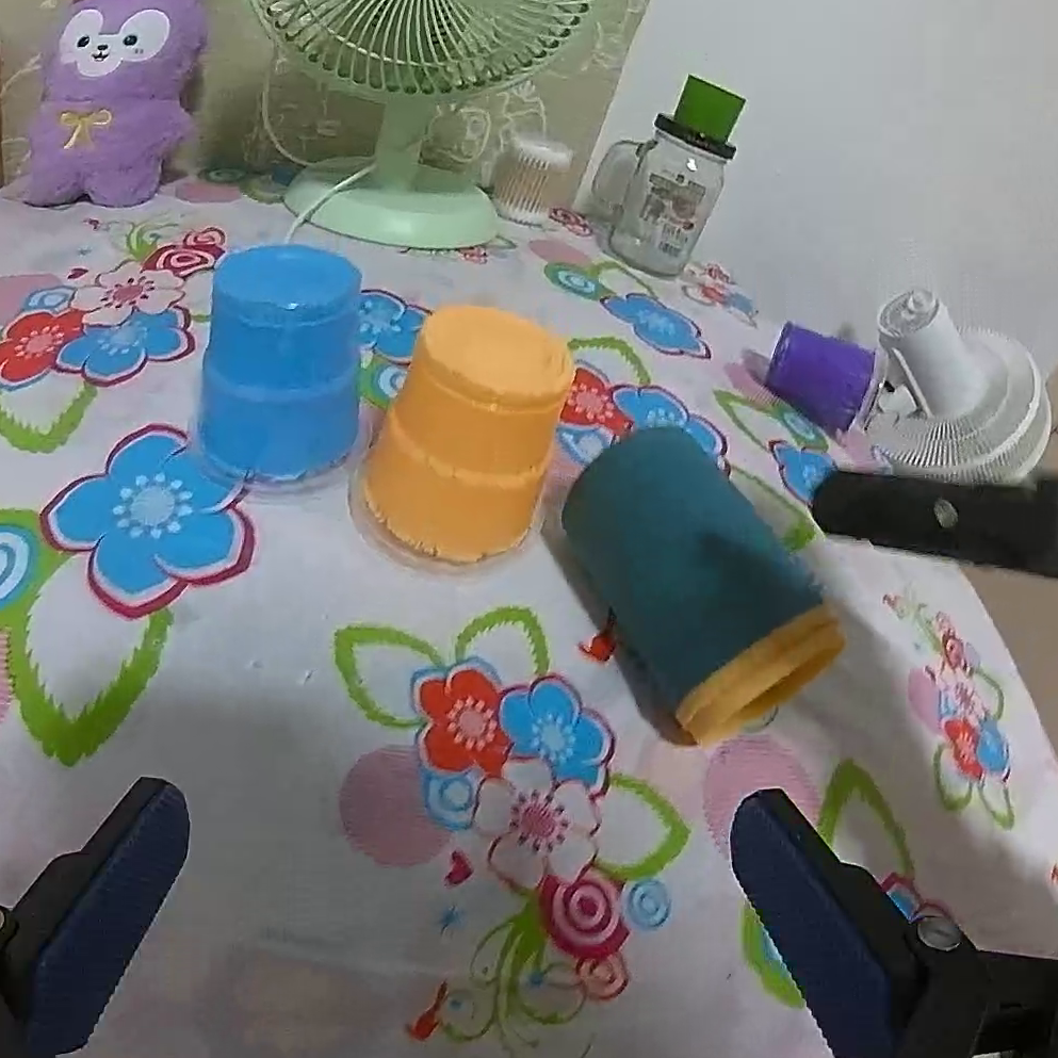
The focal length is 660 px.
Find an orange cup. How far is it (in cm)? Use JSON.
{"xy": [456, 465], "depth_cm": 21.1}
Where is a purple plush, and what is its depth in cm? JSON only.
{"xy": [113, 152], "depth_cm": 35.5}
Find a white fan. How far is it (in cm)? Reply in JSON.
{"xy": [971, 411], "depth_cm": 61.8}
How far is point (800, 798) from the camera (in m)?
0.22
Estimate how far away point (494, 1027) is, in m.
0.15
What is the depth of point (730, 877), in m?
0.20
